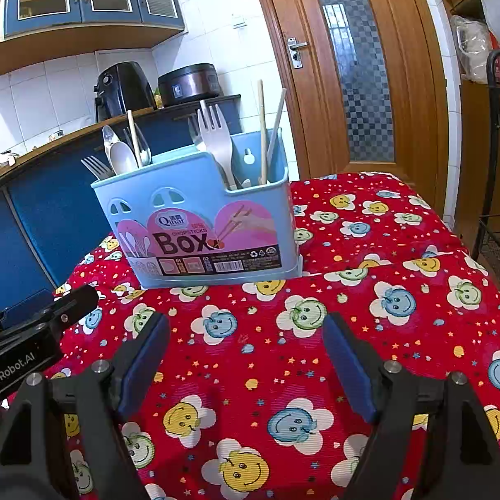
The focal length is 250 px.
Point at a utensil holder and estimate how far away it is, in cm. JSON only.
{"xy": [183, 229], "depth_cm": 21.4}
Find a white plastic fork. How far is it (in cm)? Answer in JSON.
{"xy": [215, 134], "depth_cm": 22.0}
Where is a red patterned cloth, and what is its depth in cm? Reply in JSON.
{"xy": [245, 368], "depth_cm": 17.0}
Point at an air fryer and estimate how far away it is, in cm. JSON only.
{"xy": [123, 87], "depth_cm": 80.3}
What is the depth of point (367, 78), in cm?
93.9
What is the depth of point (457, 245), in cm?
21.4
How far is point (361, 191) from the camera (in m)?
0.36
